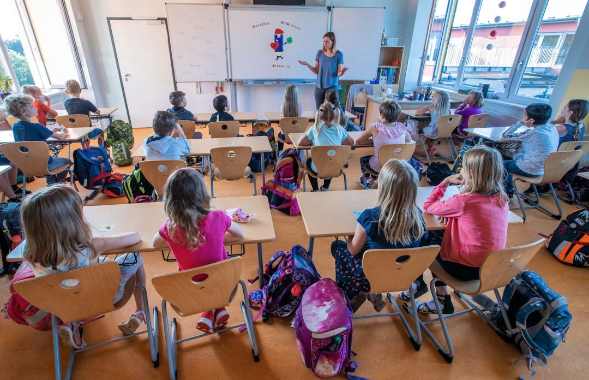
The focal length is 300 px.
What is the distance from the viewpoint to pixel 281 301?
1.89 metres

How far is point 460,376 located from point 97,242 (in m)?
2.03

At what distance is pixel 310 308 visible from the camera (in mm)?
1611

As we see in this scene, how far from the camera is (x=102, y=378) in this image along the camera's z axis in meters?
1.60

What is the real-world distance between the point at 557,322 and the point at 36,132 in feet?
14.7

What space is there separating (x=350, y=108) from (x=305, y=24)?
6.17 ft

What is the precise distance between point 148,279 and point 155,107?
4.98m

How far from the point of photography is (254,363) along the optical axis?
1.69 meters

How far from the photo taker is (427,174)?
385cm

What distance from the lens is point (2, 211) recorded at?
2.08 meters

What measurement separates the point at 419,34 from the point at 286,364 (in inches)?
267

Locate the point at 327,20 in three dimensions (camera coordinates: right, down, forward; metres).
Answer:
(0.65, -3.31, 5.85)

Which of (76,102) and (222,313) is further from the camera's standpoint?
(76,102)

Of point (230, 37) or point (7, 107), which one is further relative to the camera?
point (230, 37)

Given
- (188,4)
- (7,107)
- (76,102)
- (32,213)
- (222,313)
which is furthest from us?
(188,4)

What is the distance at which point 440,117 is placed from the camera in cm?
410

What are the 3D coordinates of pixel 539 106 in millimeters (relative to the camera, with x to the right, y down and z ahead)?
(2397, -820, 2932)

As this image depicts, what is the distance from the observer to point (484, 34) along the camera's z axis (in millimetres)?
5277

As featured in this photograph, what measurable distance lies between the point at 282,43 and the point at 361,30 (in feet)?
5.33

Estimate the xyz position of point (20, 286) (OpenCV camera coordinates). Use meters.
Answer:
(-1.06, 0.38, 1.16)

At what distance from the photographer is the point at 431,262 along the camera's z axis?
1487 mm

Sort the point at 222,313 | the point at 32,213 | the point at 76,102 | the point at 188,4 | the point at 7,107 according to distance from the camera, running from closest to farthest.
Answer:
the point at 32,213 → the point at 222,313 → the point at 7,107 → the point at 76,102 → the point at 188,4
